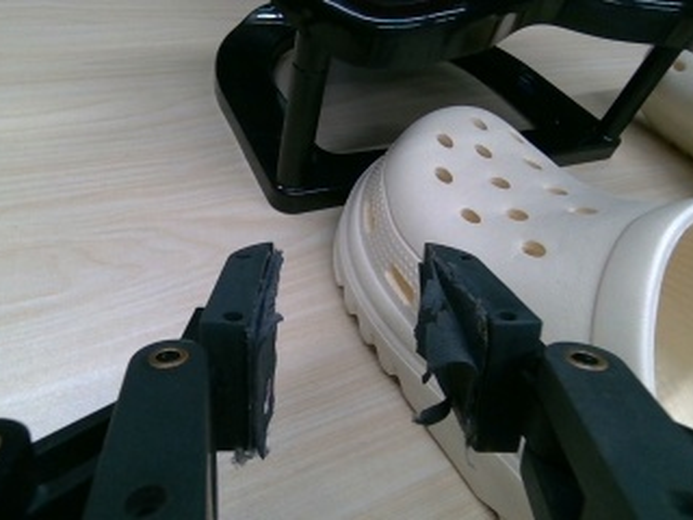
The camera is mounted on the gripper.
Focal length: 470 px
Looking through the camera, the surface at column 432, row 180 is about 7.6 inches away.
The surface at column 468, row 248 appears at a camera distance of 6.7 inches.
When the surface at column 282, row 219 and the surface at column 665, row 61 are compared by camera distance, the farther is the surface at column 665, row 61.
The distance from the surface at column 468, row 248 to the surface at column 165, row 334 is 4.9 inches.
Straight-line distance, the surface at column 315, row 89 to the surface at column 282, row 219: 2.8 inches.
